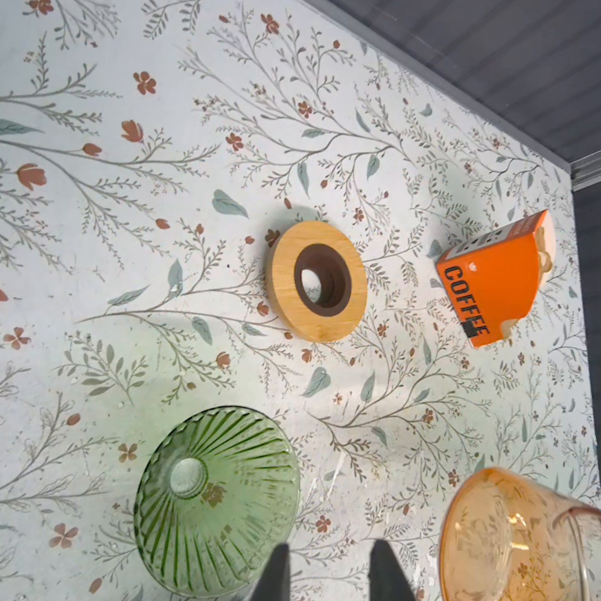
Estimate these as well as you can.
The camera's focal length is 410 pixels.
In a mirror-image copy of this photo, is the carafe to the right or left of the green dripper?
left
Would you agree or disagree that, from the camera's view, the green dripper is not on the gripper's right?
agree
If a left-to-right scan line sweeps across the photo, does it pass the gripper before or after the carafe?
before
